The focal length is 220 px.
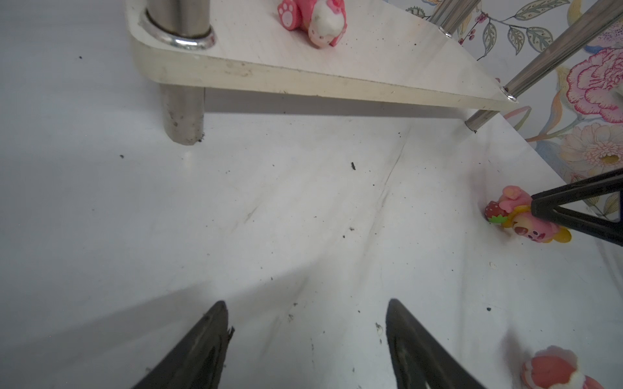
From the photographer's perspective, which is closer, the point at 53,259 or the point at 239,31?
the point at 53,259

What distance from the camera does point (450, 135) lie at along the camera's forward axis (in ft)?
1.119

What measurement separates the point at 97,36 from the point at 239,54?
0.464ft

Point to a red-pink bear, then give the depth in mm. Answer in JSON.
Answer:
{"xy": [315, 18], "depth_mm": 136}

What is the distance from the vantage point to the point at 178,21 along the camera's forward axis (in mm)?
94

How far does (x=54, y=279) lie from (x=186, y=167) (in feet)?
0.246

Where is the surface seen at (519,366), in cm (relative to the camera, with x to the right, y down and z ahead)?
(16.1, 12.7, 16.6)

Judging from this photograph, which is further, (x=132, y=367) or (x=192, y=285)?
(x=192, y=285)

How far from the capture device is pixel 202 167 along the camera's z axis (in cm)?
14.5

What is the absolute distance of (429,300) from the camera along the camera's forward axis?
0.164 meters

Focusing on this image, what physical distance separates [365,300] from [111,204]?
6.13 inches

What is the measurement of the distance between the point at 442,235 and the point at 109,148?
0.870 ft

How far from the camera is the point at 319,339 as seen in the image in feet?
0.397

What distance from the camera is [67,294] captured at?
0.298 ft

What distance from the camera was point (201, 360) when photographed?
2.83 inches

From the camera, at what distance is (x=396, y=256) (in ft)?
0.567

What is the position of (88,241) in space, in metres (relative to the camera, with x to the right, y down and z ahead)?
(-0.103, 0.023, 0.103)

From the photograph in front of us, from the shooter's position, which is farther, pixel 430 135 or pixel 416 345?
pixel 430 135
